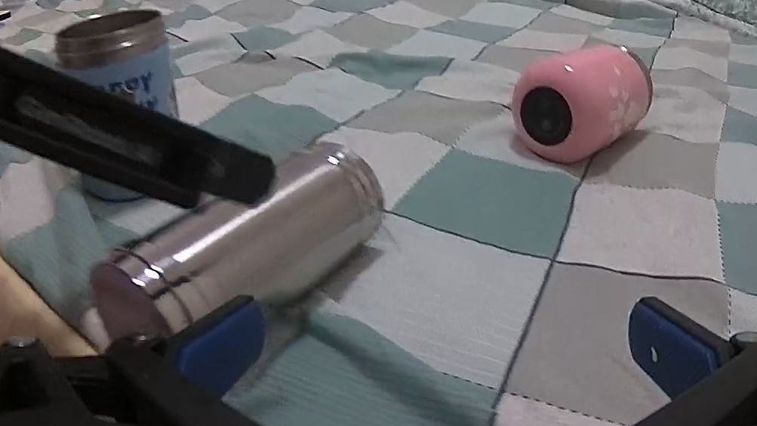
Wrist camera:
Input: For someone behind the camera facing the same way, is the pink cup on their right-hand side?
a: no
b: yes
Output: b
Input: Does dragging the pink cup leftward take it away from the middle of the image?
a: yes
b: no
Output: b
